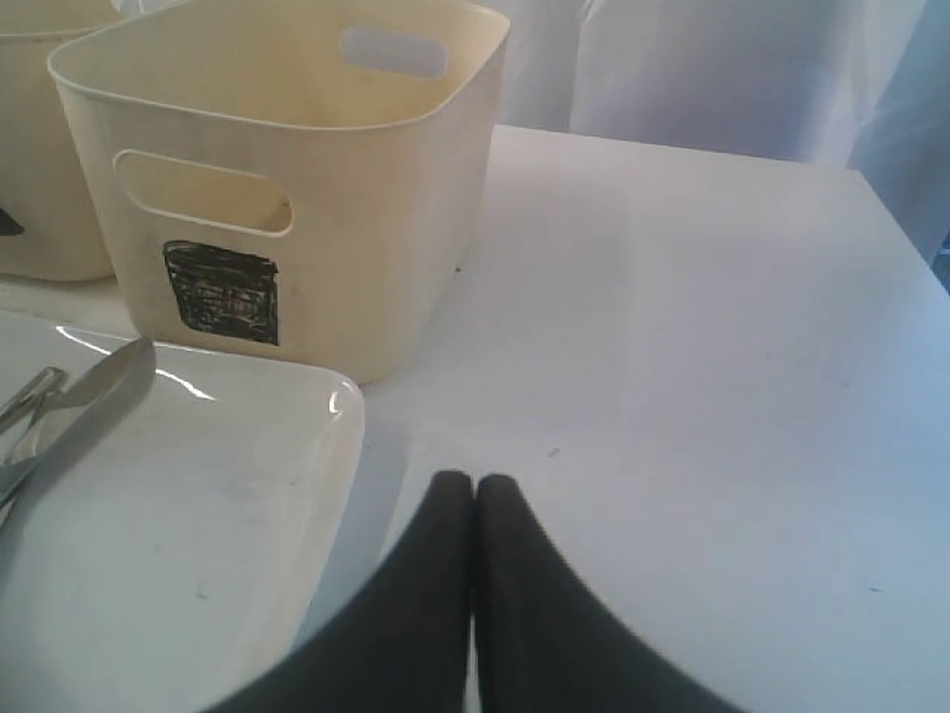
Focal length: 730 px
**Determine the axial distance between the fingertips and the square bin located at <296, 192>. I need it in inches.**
7.9

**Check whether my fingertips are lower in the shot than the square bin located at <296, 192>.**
yes

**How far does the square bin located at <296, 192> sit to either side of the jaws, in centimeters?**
7.0 left

